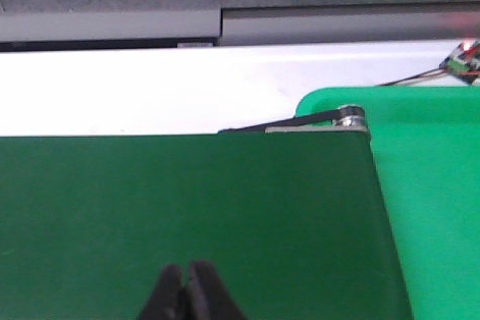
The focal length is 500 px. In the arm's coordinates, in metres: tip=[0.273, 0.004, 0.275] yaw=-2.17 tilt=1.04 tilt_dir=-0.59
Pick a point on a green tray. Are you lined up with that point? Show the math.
Green tray: at (442, 139)
Spot straight below the gripper: below the picture
Offset right in the picture ≈ 0.222 m
Offset up in the picture ≈ 0.256 m
Picture right, in the arm's axes = (cos(yaw), sin(yaw)) = (cos(-2.17), sin(-2.17)) = (-0.564, -0.826)
Picture up, in the arm's axes = (-sin(yaw), cos(yaw)) = (0.826, -0.564)
Move = offset right * picture right + offset up * picture up = 0.222 * (-0.564, -0.826) + 0.256 * (0.826, -0.564) = (0.086, -0.328) m
Goal = tip + move = (0.273, 0.004) + (0.086, -0.328) = (0.359, -0.324) m
Distance to move = sqrt(0.086^2 + (-0.328)^2) = 0.339 m
Lined up (within 0.02 m)? 0.339 >= 0.02, so no
